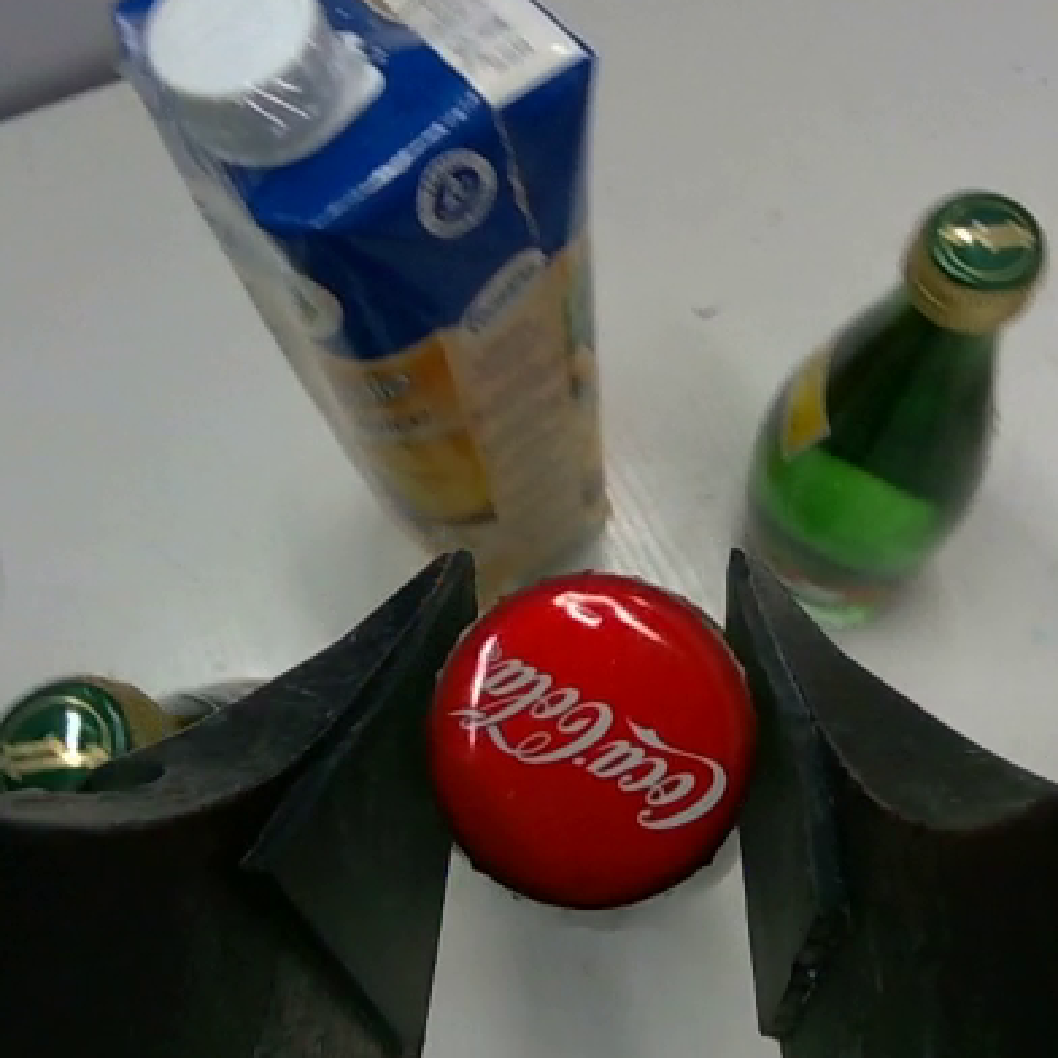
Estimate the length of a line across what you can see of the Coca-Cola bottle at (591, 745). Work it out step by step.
Real size ≈ 2.8 cm
Edges: (591, 573), (591, 908)
Size in pixels = 908 - 573 = 335 px
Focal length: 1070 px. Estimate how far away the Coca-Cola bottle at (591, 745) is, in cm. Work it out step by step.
Distance from the camera = focal length × real size / size in pixels = 1070 × 2.8 / 335 = 8.9 cm
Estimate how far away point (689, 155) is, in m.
0.459
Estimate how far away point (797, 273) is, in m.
0.436
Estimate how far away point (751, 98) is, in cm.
47.2
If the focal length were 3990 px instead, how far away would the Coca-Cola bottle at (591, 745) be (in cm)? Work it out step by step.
Distance from the camera = focal length × real size / size in pixels = 3990 × 2.8 / 335 = 33.3 cm
